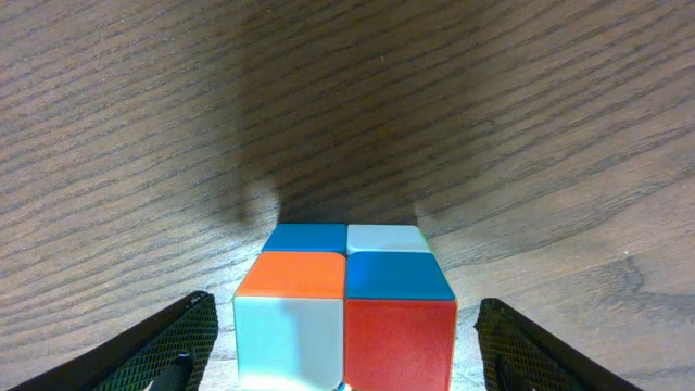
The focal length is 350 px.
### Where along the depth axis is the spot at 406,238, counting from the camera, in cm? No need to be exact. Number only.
11

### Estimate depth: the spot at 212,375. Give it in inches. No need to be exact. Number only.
6

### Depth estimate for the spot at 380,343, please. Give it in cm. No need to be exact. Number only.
7

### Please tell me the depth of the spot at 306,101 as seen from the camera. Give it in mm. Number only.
115

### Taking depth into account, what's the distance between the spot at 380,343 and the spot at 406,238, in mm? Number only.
39

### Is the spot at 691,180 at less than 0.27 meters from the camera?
yes

